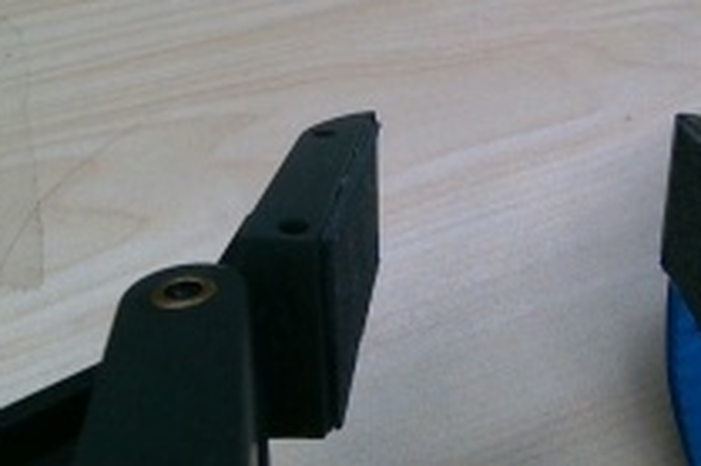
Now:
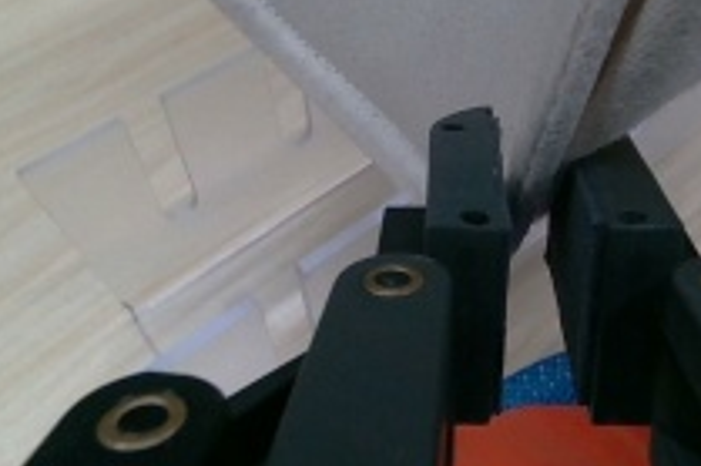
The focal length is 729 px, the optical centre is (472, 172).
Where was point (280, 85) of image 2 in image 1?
out of view
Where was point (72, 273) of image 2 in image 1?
out of view
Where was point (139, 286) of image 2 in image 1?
out of view
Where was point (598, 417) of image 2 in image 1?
on the gripper
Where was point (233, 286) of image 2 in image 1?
out of view
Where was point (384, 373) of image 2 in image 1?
on the gripper
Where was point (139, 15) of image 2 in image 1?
out of view
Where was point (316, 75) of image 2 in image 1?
out of view
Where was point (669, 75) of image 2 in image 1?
out of view
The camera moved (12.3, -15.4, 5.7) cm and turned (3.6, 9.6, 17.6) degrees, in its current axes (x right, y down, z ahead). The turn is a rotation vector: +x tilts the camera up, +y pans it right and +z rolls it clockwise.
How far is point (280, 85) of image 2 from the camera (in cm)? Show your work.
In image 1: out of view, so can't triangulate
Depth by eye: about 19.6 cm
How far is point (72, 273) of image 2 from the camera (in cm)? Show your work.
In image 1: out of view, so can't triangulate
Depth by eye: about 22.6 cm
